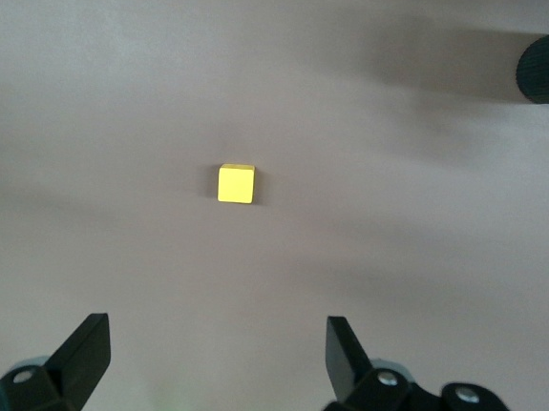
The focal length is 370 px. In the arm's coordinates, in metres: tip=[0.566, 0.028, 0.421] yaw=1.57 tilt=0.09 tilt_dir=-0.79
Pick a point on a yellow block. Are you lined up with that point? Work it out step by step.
Yellow block: at (236, 177)
Spot straight below the gripper: (251, 187)
Offset right in the picture ≈ -0.021 m
Offset up in the picture ≈ 0.014 m
Picture right, in the arm's axes = (cos(yaw), sin(yaw)) = (cos(1.57), sin(1.57)) = (0.001, 1.000)
Picture up, in the arm's axes = (-sin(yaw), cos(yaw)) = (-1.000, 0.001)
Move = offset right × picture right + offset up × picture up = -0.021 × (0.001, 1.000) + 0.014 × (-1.000, 0.001) = (-0.014, -0.021) m
Target = tip + move = (0.566, 0.028) + (-0.014, -0.021) = (0.552, 0.007) m
Length of the move = √((-0.014)² + (-0.021)²) = 0.025 m
Lined up (within 0.02 m)? 0.025 ≥ 0.02, so no
